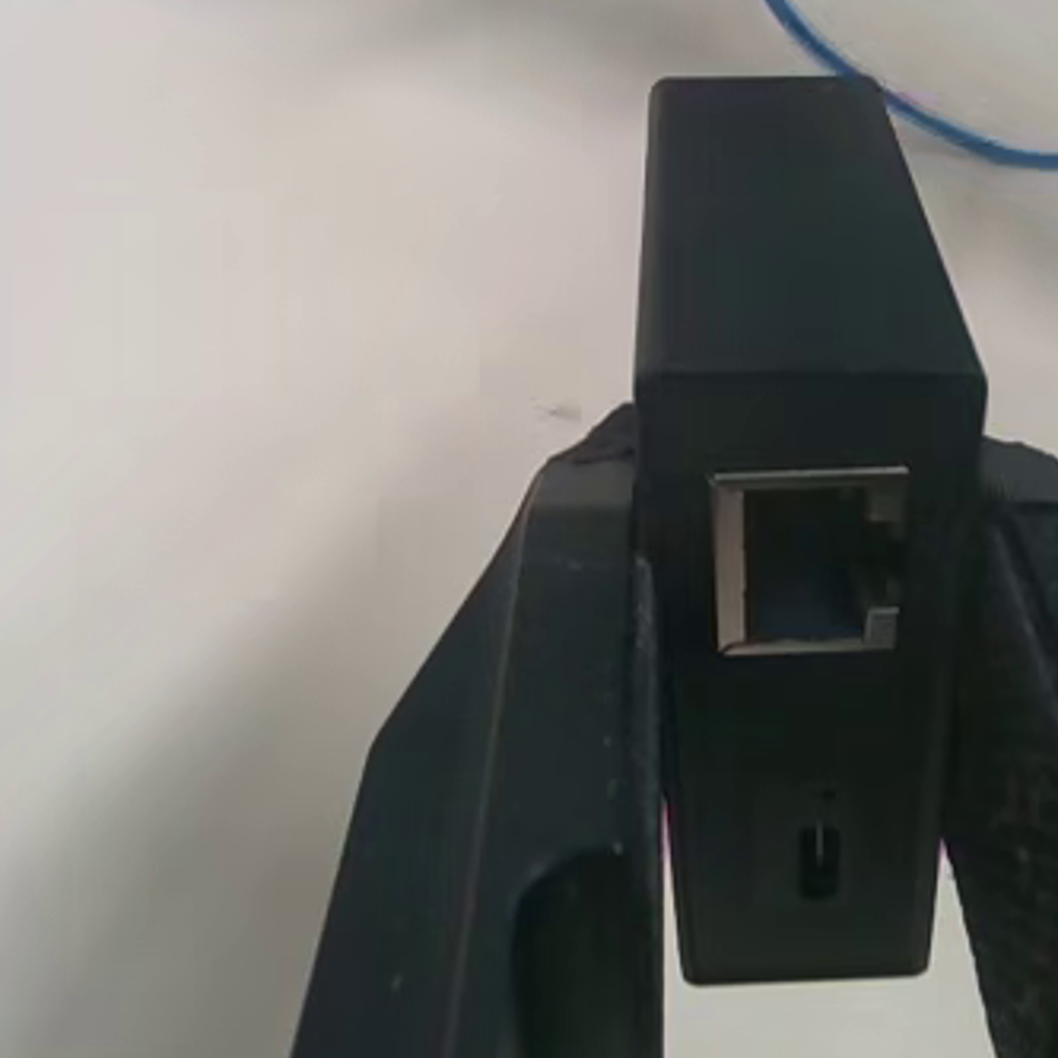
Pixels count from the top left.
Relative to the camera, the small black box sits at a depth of 7 centimetres.
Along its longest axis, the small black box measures 7 centimetres.
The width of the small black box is 2 centimetres.
